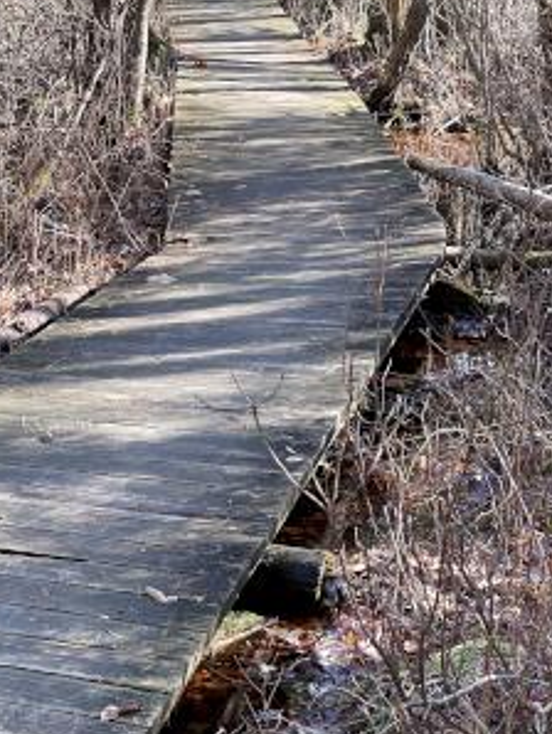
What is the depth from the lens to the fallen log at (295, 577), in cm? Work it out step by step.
Opposite edges: (238, 596), (342, 596)
Real size parallel to the image plane ≈ 34.6 cm
Size in the image = 342 − 238 = 104 px
Focal length ≈ 1390 px
Depth = focal length × real size ÷ size in the image = 1390 × 34.6 ÷ 104 = 462.4 cm
